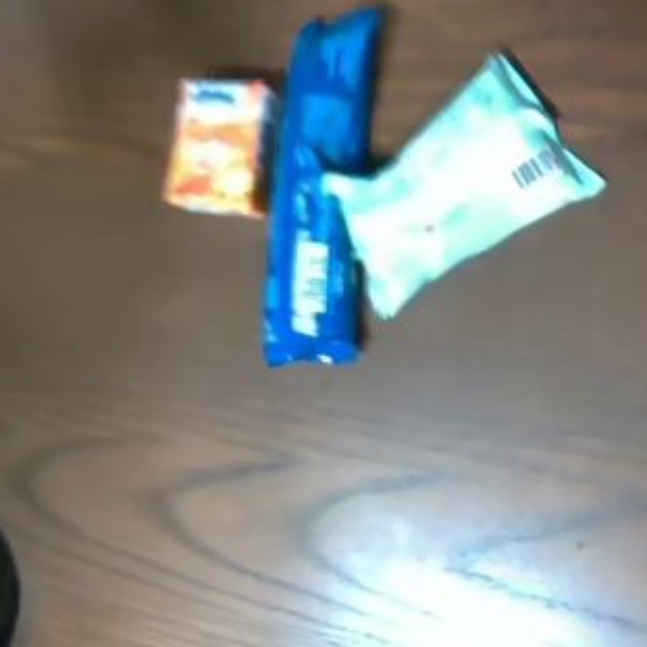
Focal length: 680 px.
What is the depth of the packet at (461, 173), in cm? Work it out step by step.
Actual size ≈ 11.5 cm
Edge pixels: (351, 239), (551, 120)
Size in pixels = √((551 − 351)² + (239 − 120)²) = 233 px
Depth = focal length × actual size ÷ size in pixels = 680 × 11.5 ÷ 233 = 33.6 cm
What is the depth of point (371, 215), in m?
0.339
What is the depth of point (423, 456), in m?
0.364
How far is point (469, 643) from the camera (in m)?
0.352
